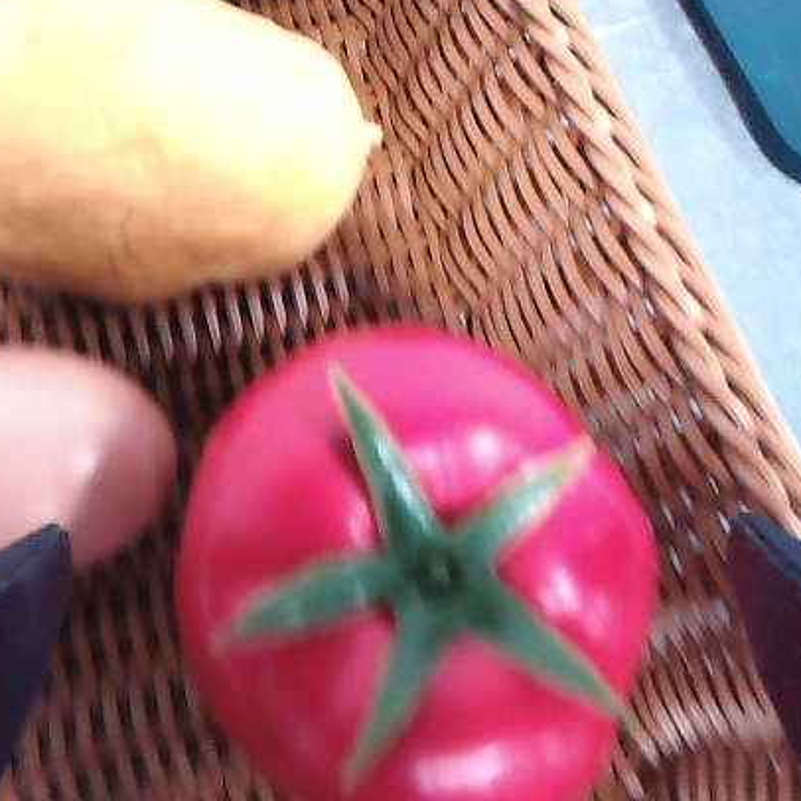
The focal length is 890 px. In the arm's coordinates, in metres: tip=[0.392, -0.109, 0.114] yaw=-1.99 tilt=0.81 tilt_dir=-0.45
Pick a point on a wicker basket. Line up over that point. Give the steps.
Wicker basket: at (513, 219)
Where the gripper would land: (409, 554)
Offset right in the picture ≈ 0.025 m
Offset up in the picture ≈ 0.082 m
Picture right, in the arm's axes = (cos(yaw), sin(yaw)) = (cos(-1.99), sin(-1.99)) = (-0.407, -0.913)
Picture up, in the arm's axes = (-sin(yaw), cos(yaw)) = (0.913, -0.407)
Move = offset right × picture right + offset up × picture up = 0.025 × (-0.407, -0.913) + 0.082 × (0.913, -0.407) = (0.065, -0.056) m
New position = tip + move = (0.392, -0.109) + (0.065, -0.056) = (0.457, -0.165) m
Length of the move = √(0.065² + (-0.056)²) = 0.086 m
Lined up to begin with (within 0.02 m)? 0.086 ≥ 0.02, so no
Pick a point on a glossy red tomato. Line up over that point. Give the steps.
Glossy red tomato: at (417, 559)
Where the gripper would land: (409, 554)
Offset right in the picture ≈ 0.001 m
Offset up in the picture ≈ -0.001 m
Picture right, in the arm's axes = (cos(yaw), sin(yaw)) = (cos(-1.99), sin(-1.99)) = (-0.407, -0.913)
Picture up, in the arm's axes = (-sin(yaw), cos(yaw)) = (0.913, -0.407)
Move = offset right × picture right + offset up × picture up = 0.001 × (-0.407, -0.913) + (-0.001) × (0.913, -0.407) = (-0.001, -0.001) m
New position = tip + move = (0.392, -0.109) + (-0.001, -0.001) = (0.391, -0.110) m
Length of the move = √((-0.001)² + (-0.001)²) = 0.001 m
Lined up to begin with (within 0.02 m)? 0.001 < 0.02, so yes
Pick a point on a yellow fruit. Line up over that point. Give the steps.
Yellow fruit: at (105, 135)
Where the gripper would land: (409, 554)
Offset right in the picture ≈ -0.055 m
Offset up in the picture ≈ 0.077 m
Picture right, in the arm's axes = (cos(yaw), sin(yaw)) = (cos(-1.99), sin(-1.99)) = (-0.407, -0.913)
Picture up, in the arm's axes = (-sin(yaw), cos(yaw)) = (0.913, -0.407)
Move = offset right × picture right + offset up × picture up = -0.055 × (-0.407, -0.913) + 0.077 × (0.913, -0.407) = (0.093, 0.019) m
New position = tip + move = (0.392, -0.109) + (0.093, 0.019) = (0.485, -0.090) m
Length of the move = √(0.093² + 0.019²) = 0.095 m
Lined up to begin with (within 0.02 m)? 0.095 ≥ 0.02, so no
